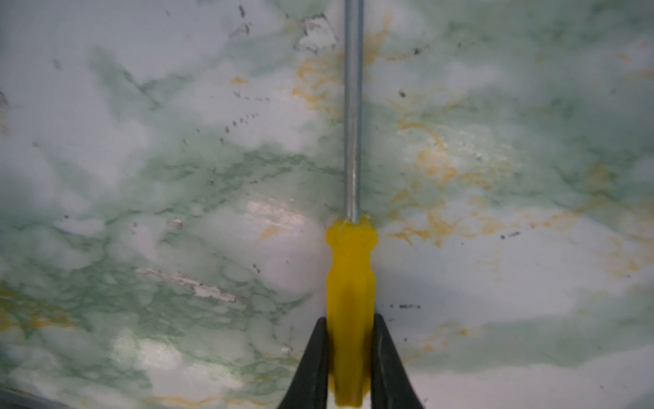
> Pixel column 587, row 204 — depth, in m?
The camera is 0.076 m from pixel column 587, row 204.
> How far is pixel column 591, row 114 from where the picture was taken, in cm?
About 6.9 cm.
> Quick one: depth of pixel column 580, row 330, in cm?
It's 9.0 cm away.
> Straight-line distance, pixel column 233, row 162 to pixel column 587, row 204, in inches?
roughly 4.8 in
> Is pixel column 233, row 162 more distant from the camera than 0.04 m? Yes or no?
yes
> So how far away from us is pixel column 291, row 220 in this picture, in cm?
I'd estimate 8.7 cm.
